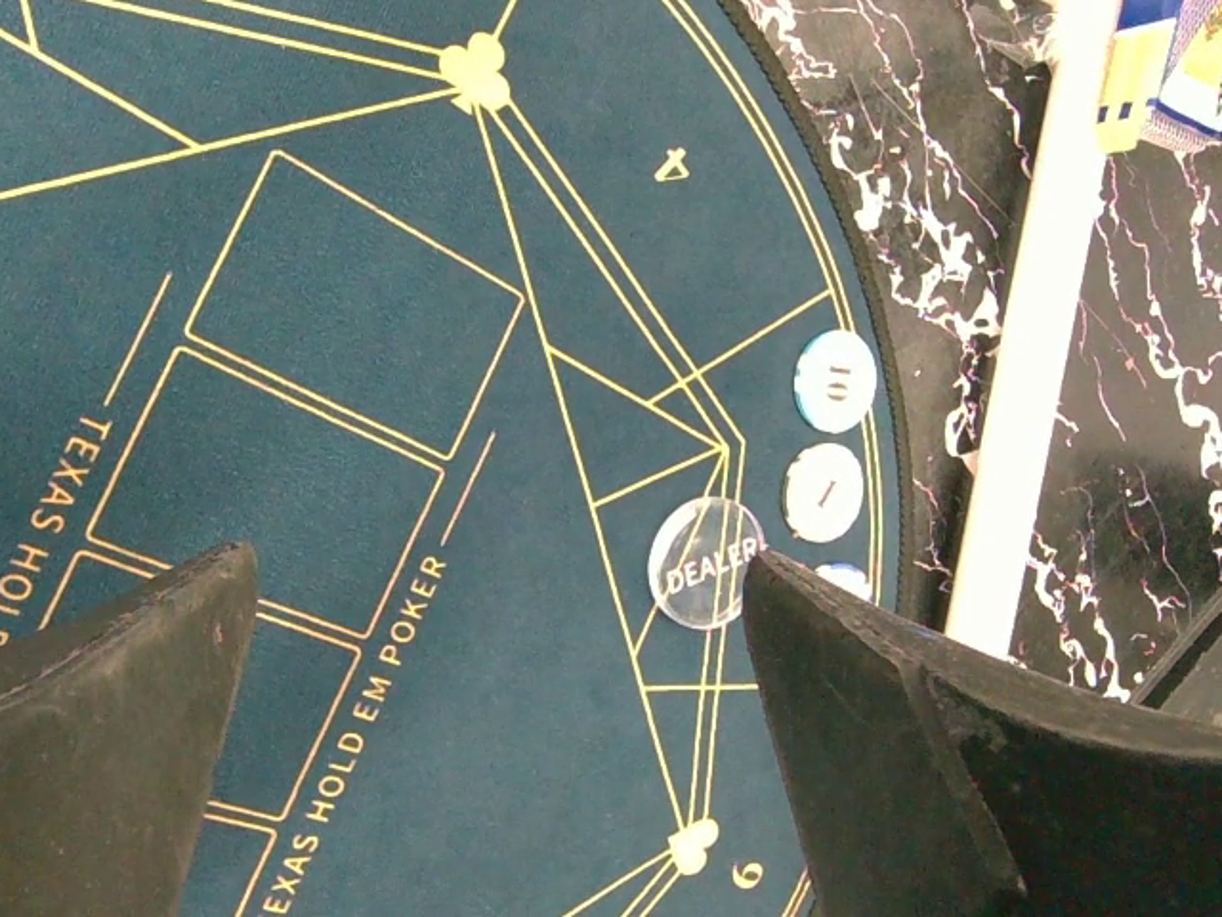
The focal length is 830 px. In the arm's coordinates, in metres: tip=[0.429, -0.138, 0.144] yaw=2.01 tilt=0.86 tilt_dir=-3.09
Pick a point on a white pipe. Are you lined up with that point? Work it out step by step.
White pipe: pixel (1072, 161)
Spot straight below the gripper: (347, 488)
Offset right in the picture ≈ 0.302 m
Offset up in the picture ≈ 0.125 m
Picture right, in the arm's axes = (cos(yaw), sin(yaw)) = (cos(2.01), sin(2.01)) = (-0.425, 0.905)
Picture up, in the arm's axes = (-sin(yaw), cos(yaw)) = (-0.905, -0.425)
Move = offset right × picture right + offset up × picture up = 0.302 × (-0.425, 0.905) + 0.125 × (-0.905, -0.425) = (-0.241, 0.220) m
Target = tip + move = (0.429, -0.138) + (-0.241, 0.220) = (0.188, 0.082) m
Length of the move = √((-0.241)² + 0.220²) = 0.326 m
Lined up (within 0.02 m)? 0.326 ≥ 0.02, so no
